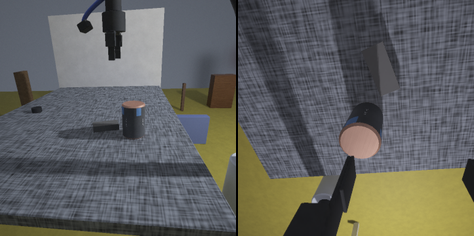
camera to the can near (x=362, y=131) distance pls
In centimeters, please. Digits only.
25.3
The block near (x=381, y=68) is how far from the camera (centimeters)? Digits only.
28.7
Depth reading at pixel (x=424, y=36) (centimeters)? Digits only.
26.7
